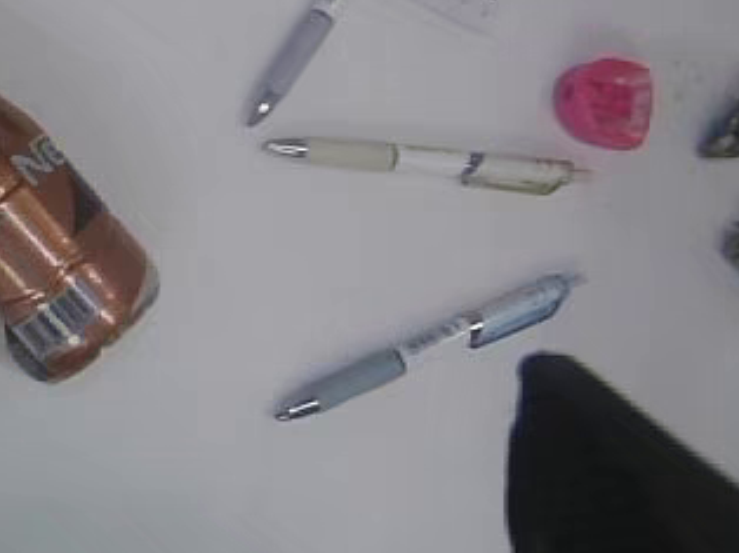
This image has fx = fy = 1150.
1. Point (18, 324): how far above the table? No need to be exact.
Approximately 5 centimetres.
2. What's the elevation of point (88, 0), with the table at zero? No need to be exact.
Approximately 0 centimetres.
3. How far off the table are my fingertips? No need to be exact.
Approximately 31 centimetres.
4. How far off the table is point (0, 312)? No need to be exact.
Approximately 5 centimetres.
